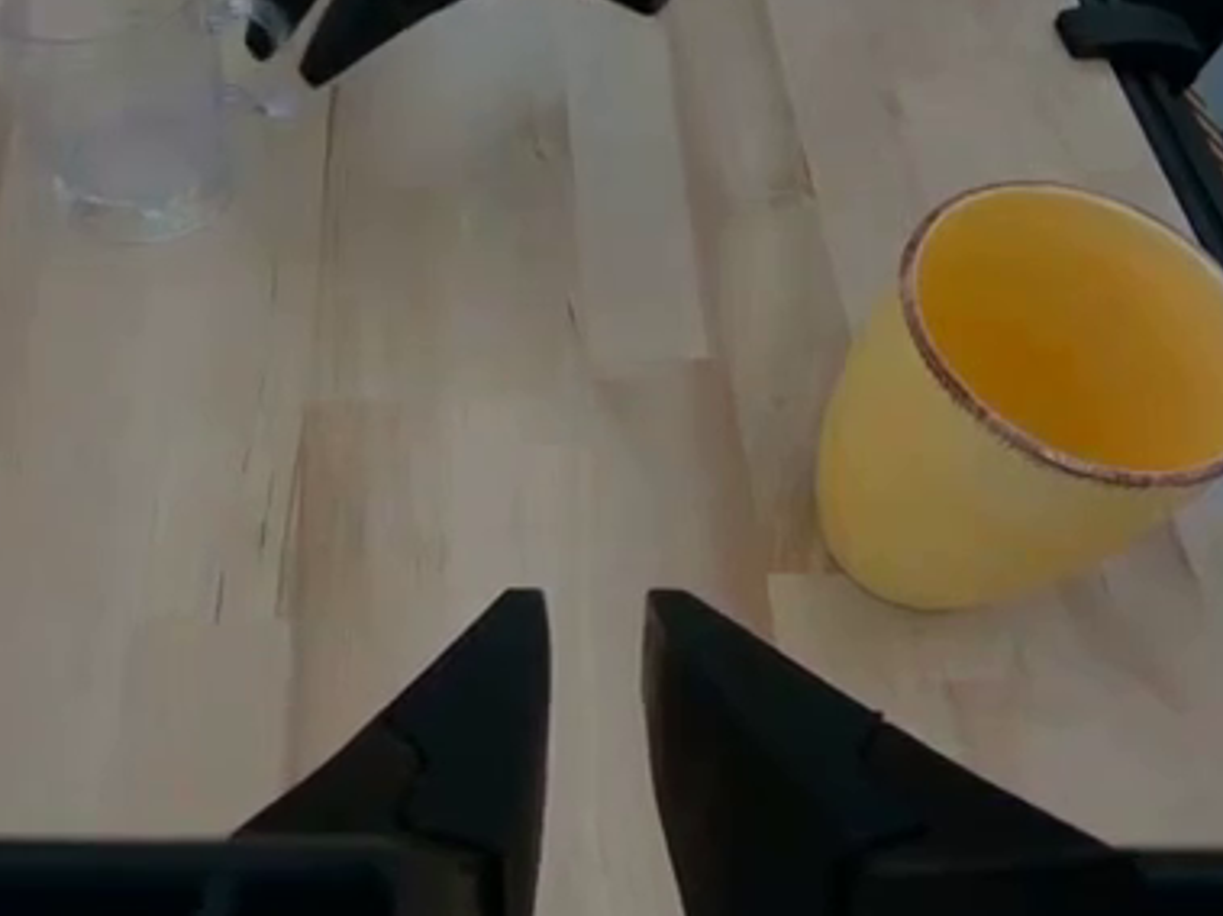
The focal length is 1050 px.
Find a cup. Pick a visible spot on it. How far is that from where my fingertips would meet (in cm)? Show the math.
Where the fingertips would meet: at (615, 653), depth ~ 11.0 cm
Cup: at (1060, 395), depth ~ 29.1 cm
Forward = object depth - fingertip depth = 29.1 - 11.0 = 18.1 cm
Right of the fingertips ~ 14.2 cm
Down from the fingertips ~ -4.0 cm
Straight-line distance = sqrt(forward**2 + right**2 + down**2) = sqrt(18.1**2 + 14.2**2 + (-4.0)**2) = 23.4 cm
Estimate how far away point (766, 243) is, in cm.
38.8
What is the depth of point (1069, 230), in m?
0.266
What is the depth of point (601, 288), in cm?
37.0
